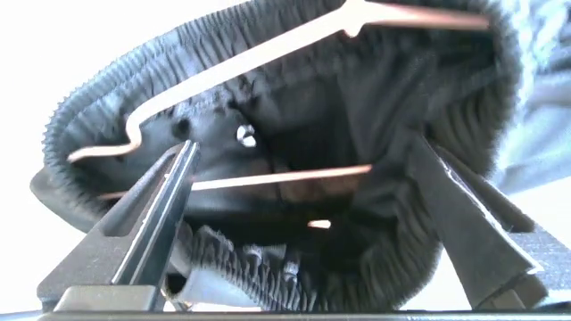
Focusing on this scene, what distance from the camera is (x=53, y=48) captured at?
48.6cm

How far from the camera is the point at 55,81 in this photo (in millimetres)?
523

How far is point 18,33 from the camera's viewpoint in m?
0.448

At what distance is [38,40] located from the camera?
468 mm

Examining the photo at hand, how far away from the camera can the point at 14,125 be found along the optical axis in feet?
1.772

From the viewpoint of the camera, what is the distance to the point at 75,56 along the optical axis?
511 millimetres

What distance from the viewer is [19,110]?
0.527 metres
